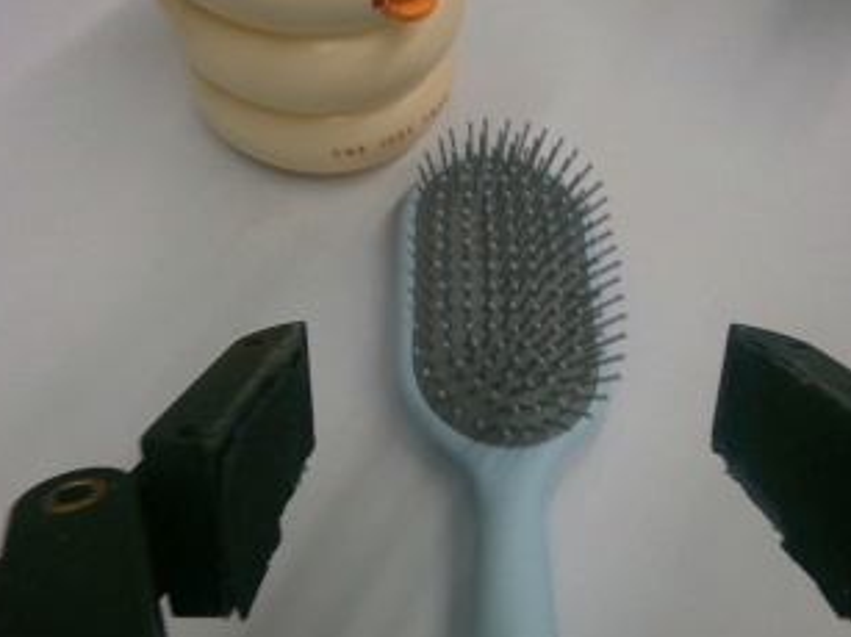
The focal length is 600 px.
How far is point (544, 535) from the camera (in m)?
0.185
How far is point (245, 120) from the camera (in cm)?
20.7
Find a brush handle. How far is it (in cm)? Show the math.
Pixel: (514, 582)
Endpoints: (475, 564), (547, 564)
Apparent size = 547 - 475 = 72 px
True size ~ 2.2 cm
Distance = focal length * true size / apparent size = 600 * 2.2 / 72 = 18.3 cm
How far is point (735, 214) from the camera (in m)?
0.253
